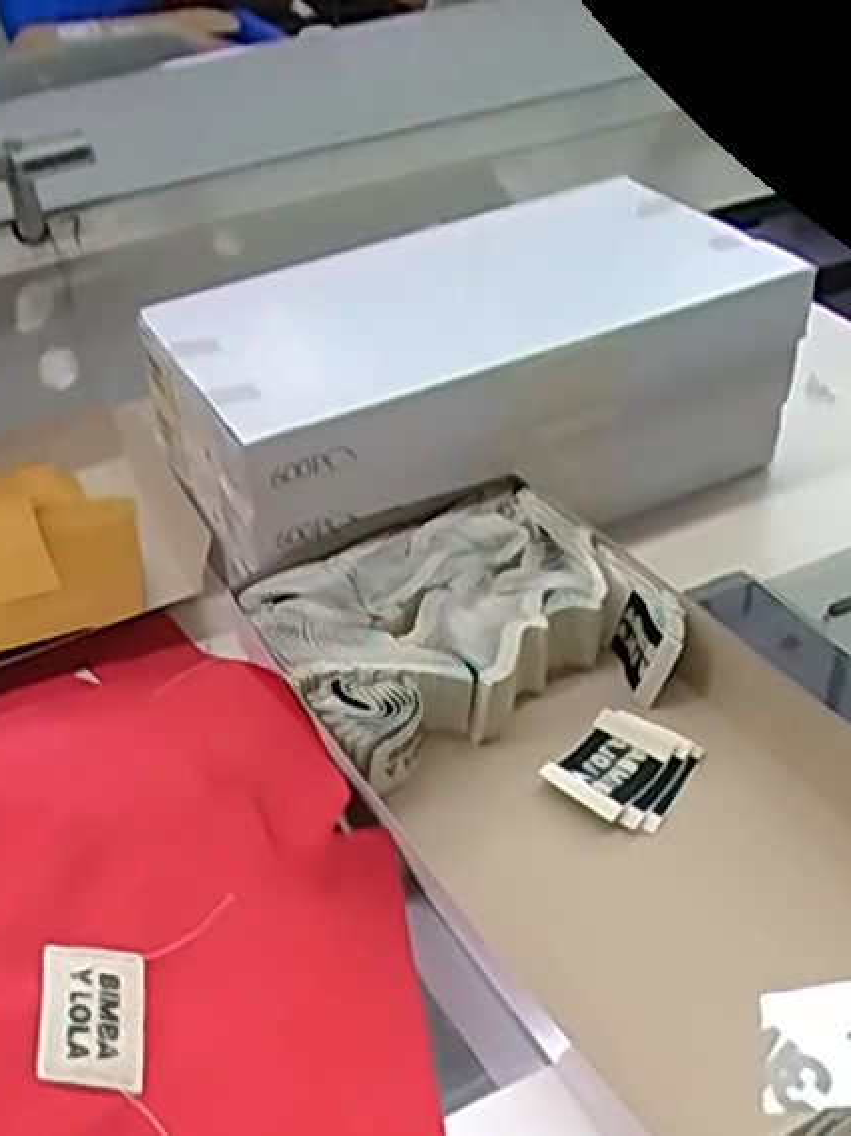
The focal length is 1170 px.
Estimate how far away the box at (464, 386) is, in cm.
63.0
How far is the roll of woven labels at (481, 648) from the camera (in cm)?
52.0
